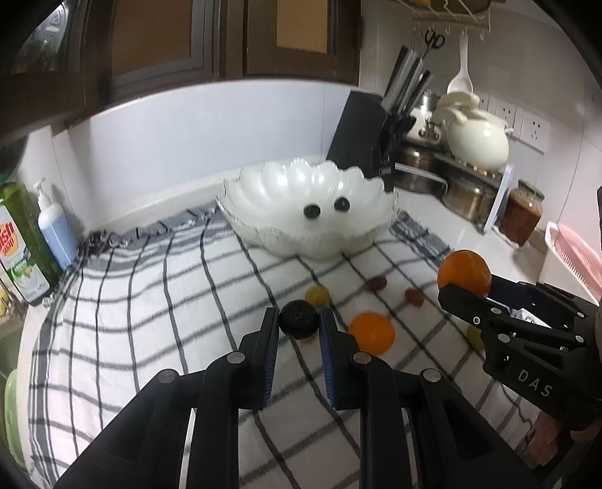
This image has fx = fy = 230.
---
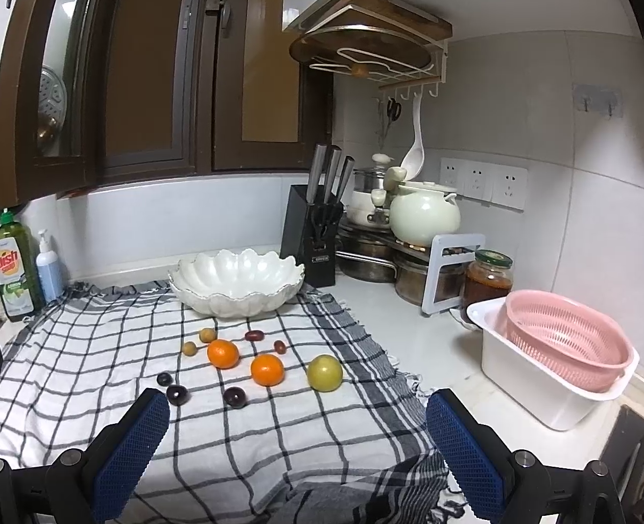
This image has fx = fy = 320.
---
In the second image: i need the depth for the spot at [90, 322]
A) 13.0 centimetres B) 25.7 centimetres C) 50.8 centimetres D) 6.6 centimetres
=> C
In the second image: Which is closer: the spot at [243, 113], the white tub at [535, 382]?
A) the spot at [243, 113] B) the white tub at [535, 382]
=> B
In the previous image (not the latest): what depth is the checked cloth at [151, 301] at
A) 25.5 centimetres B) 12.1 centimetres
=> A
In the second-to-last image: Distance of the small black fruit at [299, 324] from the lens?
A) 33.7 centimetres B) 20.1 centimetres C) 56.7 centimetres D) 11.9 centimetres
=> D
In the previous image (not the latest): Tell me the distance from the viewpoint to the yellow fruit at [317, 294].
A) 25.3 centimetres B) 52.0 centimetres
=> A
